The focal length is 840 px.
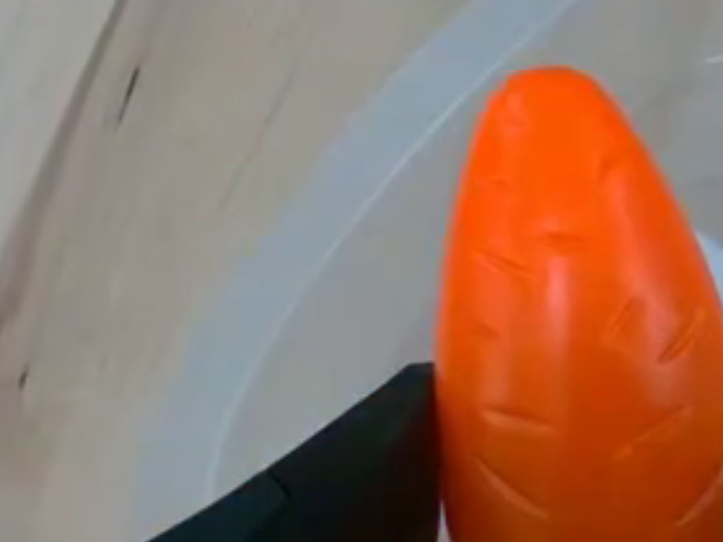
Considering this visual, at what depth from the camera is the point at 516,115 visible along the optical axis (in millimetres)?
94

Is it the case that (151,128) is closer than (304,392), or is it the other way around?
(304,392)

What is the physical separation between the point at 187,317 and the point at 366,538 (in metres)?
0.116

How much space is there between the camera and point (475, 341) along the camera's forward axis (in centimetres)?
8.8

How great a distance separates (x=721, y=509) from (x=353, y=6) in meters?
0.143

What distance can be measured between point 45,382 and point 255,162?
0.062 metres

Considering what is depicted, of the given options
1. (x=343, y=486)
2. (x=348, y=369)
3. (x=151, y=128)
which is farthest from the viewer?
(x=151, y=128)

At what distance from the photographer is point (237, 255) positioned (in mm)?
183

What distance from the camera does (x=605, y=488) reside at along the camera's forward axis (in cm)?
7.9

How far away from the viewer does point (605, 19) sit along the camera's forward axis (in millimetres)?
173

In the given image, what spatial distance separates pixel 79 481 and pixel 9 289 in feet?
0.147

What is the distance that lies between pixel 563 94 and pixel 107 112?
0.133 meters

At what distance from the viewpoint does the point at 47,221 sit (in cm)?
19.7

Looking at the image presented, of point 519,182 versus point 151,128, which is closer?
point 519,182

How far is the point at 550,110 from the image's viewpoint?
92 millimetres

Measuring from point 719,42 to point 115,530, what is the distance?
0.514 feet

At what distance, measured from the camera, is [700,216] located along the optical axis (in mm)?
154

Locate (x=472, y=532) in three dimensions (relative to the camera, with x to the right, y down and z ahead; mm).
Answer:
(12, 28, 88)

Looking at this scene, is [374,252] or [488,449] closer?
[488,449]

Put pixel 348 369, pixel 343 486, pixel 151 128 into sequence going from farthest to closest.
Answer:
pixel 151 128, pixel 348 369, pixel 343 486

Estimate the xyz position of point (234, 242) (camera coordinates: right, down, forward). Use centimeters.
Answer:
(-2.5, -0.6, 18.4)

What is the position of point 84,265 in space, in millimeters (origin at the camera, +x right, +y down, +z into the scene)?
(-57, -1, 192)

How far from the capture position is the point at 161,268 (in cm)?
18.7
